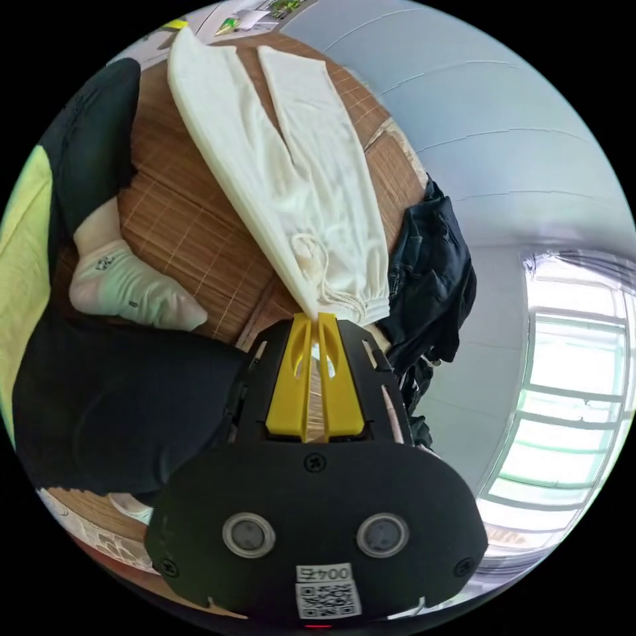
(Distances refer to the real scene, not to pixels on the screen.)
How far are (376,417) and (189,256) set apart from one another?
0.29 metres

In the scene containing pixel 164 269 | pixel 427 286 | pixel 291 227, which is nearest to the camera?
pixel 164 269

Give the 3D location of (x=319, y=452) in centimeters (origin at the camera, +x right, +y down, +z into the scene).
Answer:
(0.0, 3.9, 4.8)

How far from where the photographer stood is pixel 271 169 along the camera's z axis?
0.24 meters

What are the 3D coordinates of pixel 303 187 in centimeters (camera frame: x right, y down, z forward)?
(-2.8, -23.2, 26.9)

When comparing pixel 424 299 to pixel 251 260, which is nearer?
pixel 251 260

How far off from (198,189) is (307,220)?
7.42 inches

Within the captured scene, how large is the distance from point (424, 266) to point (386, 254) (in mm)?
177

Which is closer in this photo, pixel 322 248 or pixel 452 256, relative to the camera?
pixel 322 248

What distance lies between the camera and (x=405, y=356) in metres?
0.53

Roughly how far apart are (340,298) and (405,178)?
56.0cm

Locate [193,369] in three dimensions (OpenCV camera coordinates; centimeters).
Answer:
(-16.8, 6.2, 20.9)

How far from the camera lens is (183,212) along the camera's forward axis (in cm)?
19.2

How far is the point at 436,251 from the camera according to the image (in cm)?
49.7

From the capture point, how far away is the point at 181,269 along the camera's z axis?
21.3 centimetres

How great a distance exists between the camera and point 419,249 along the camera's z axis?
507 millimetres

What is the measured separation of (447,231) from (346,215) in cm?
42.8

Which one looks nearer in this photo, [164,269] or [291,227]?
[164,269]

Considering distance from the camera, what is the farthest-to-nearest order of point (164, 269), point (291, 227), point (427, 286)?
point (427, 286) > point (291, 227) > point (164, 269)

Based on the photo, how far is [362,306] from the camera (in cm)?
36.8

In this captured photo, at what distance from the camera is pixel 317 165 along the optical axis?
0.907 ft

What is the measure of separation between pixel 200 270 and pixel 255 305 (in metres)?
0.10

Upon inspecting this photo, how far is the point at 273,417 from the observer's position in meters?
0.06
